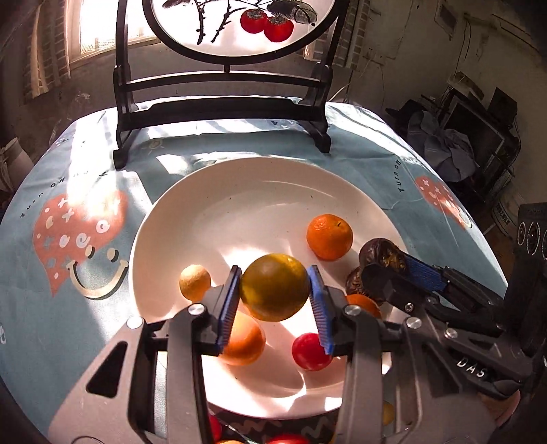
Give me the direct distance from the white plate near (212,205) to the greenish citrus near (274,287). Use mm. Reply in plain English. Just about 135 millimetres.
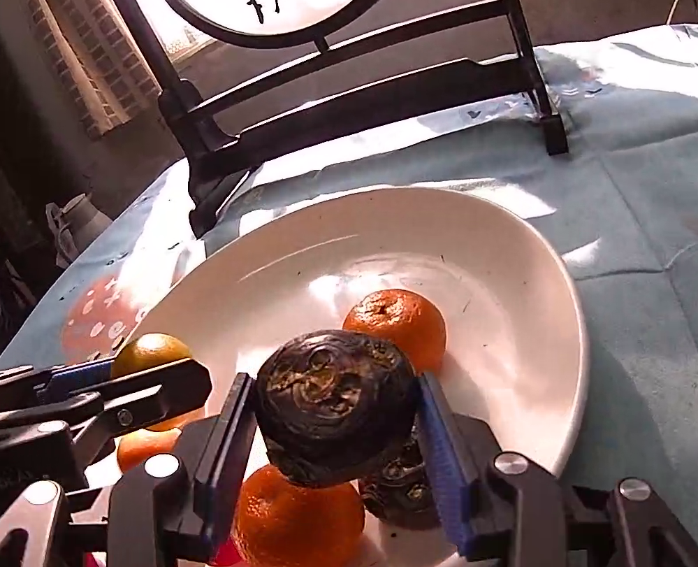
Give me the direct distance from the orange near (300,525) to the dark wrinkled fruit near (335,396). Use mm. Reply in plain English. Just about 46 millimetres.
